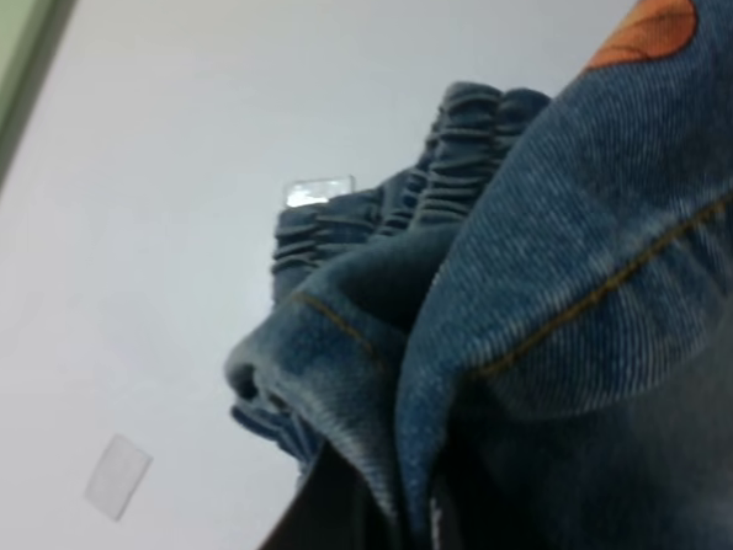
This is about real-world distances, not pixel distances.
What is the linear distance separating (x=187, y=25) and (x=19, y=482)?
20.6cm

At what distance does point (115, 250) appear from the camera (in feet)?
1.050

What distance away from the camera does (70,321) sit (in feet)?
1.052

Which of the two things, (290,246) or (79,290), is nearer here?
(290,246)

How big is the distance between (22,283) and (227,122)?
4.63 inches

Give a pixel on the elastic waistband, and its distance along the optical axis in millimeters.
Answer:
(457,144), 231 millimeters

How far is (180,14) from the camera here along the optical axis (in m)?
0.334

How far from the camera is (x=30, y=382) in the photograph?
0.322 meters

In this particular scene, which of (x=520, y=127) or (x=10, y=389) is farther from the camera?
(x=10, y=389)

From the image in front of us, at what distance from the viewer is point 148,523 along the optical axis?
0.286 m

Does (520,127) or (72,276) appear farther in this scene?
(72,276)

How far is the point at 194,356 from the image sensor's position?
0.294 meters

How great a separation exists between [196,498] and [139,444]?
33mm

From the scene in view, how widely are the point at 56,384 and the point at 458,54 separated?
8.29 inches

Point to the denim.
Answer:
[567, 286]

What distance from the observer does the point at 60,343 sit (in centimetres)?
32.0

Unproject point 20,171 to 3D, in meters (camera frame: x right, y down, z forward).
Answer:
(-0.159, -0.048, 0.350)

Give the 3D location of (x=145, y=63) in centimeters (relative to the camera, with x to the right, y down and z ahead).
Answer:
(-9.8, -9.4, 33.5)

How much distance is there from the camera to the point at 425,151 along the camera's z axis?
24.1cm
